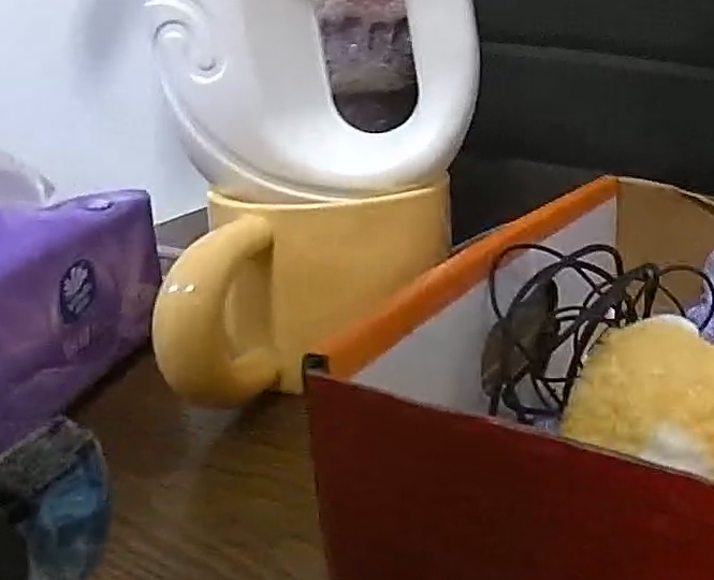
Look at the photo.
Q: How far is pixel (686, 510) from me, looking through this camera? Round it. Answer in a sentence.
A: Measured from the camera, pixel (686, 510) is 0.12 metres away.
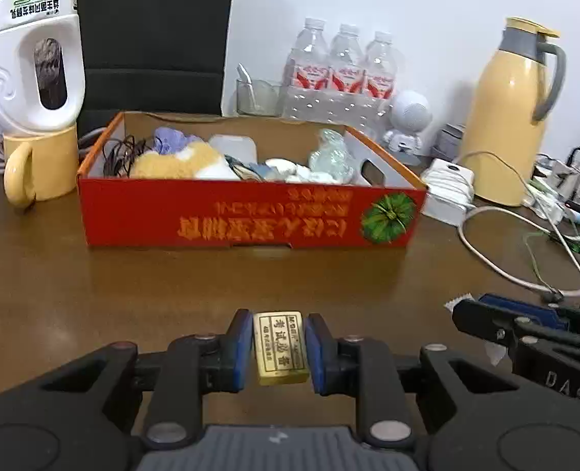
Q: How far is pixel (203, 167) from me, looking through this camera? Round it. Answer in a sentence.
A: Measured from the camera, pixel (203, 167) is 0.36 metres away.
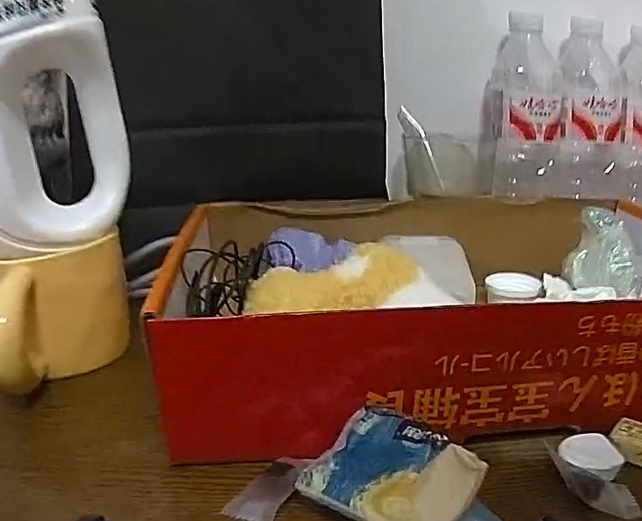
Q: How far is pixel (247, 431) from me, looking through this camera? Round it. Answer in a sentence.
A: Measured from the camera, pixel (247, 431) is 0.27 metres away.
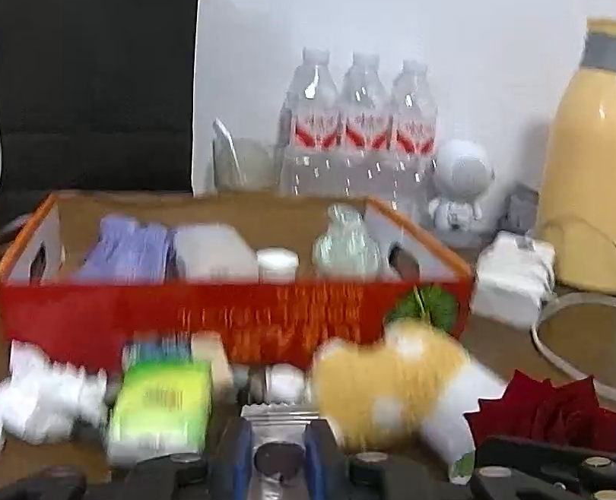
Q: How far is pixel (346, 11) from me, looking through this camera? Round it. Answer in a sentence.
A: Measured from the camera, pixel (346, 11) is 0.67 metres away.
